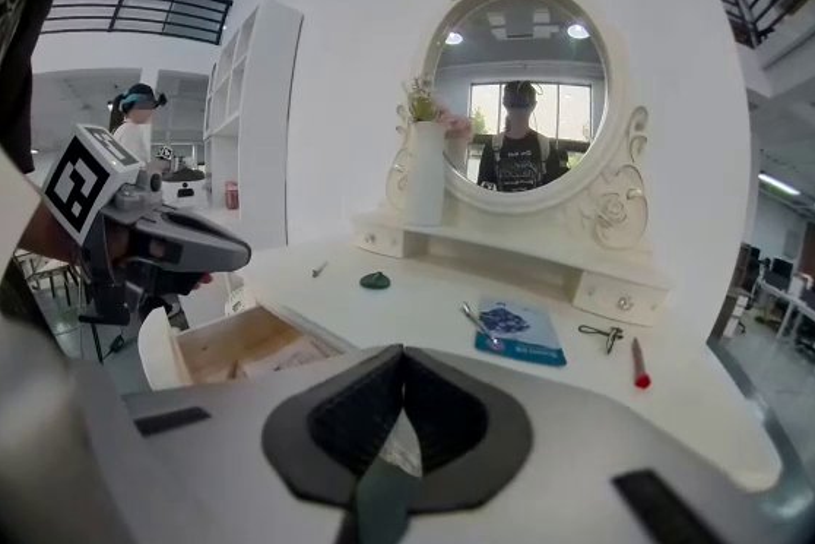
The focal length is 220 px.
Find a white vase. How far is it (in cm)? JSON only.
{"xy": [427, 163], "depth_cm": 47.4}
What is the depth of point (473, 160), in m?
0.514
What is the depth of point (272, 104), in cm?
83.3
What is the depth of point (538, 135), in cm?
42.7
